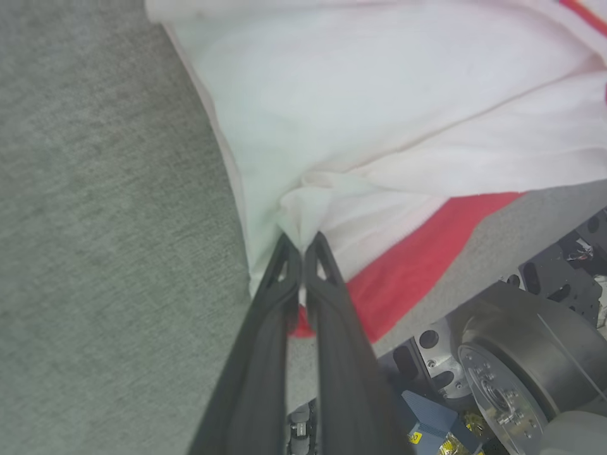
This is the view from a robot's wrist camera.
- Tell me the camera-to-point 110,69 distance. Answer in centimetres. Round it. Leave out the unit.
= 9
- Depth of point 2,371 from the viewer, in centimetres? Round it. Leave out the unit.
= 11
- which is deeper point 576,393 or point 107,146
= point 576,393
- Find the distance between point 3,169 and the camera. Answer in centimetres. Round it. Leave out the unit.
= 9
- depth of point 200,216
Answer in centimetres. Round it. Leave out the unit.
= 11
